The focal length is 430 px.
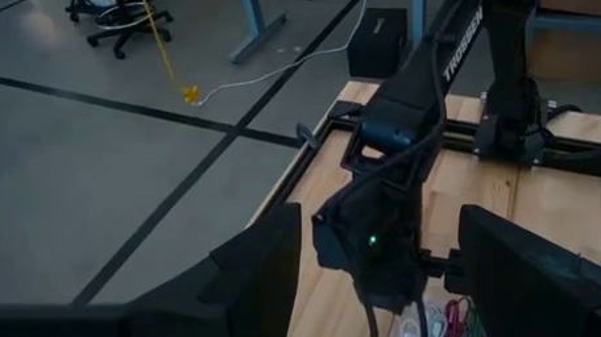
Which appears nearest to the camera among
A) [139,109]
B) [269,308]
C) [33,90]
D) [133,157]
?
[269,308]

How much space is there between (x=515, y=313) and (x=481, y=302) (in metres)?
0.015

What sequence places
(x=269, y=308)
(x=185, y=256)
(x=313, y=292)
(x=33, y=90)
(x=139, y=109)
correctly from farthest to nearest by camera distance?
(x=33, y=90)
(x=139, y=109)
(x=185, y=256)
(x=313, y=292)
(x=269, y=308)

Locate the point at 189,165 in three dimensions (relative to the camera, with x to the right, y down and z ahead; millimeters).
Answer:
(-581, -20, 2337)

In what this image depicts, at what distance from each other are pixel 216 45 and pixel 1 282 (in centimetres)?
211.1

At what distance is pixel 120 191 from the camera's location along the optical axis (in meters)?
2.272

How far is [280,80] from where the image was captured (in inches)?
112.40

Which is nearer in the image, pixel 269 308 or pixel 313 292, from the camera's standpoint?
pixel 269 308

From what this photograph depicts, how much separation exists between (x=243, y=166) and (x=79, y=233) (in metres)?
0.803

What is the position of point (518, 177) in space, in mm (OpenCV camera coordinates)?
(402, 16, 747)

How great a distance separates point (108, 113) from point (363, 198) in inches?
110.76

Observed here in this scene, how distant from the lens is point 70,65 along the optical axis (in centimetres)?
345.6

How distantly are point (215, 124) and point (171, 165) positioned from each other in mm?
377

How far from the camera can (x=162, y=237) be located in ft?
6.515

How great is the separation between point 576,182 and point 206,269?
0.821 m

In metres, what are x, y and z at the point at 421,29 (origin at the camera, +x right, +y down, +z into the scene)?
(0.779, -0.898, 2.655)

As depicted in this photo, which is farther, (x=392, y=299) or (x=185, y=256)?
(x=185, y=256)

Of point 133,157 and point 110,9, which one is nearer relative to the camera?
point 133,157

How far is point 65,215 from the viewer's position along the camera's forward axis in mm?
2211

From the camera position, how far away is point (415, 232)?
43.3 cm

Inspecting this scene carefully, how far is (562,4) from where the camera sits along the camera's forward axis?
2104mm

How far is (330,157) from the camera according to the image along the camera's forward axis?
87.6cm

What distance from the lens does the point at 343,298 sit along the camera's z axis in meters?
0.641
